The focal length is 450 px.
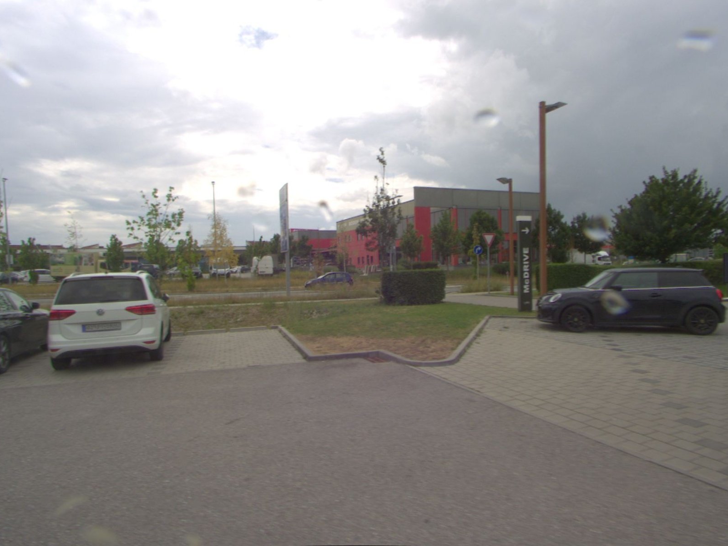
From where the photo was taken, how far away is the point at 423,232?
62.4 metres

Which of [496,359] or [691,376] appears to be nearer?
[691,376]

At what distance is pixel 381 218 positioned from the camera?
18.7 meters

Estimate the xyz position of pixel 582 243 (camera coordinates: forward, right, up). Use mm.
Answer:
(65238, 31492, 4072)

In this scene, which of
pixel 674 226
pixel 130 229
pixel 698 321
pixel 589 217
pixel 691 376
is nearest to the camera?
pixel 691 376

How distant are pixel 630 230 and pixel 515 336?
68.4ft

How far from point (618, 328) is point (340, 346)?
7.14m

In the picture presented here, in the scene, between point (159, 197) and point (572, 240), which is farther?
point (572, 240)

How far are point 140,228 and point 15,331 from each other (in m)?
7.68

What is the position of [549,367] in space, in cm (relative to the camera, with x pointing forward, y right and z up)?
(692, 286, -140)

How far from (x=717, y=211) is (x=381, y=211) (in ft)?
63.6

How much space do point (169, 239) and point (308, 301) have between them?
7.73 meters

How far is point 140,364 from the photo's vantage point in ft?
26.0

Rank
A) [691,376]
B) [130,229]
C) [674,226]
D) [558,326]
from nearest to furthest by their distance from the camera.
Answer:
[691,376] → [558,326] → [130,229] → [674,226]

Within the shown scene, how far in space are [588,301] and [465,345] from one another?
3.72 meters

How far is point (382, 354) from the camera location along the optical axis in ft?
26.2

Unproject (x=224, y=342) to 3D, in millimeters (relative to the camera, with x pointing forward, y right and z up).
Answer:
(10234, -3234, -1556)

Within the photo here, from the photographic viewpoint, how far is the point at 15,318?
8.10 meters

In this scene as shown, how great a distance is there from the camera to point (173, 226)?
15.6 m

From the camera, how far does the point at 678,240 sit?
24.3 metres

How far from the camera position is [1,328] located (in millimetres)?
7159

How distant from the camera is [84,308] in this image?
727 centimetres

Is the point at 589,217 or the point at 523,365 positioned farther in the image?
the point at 589,217
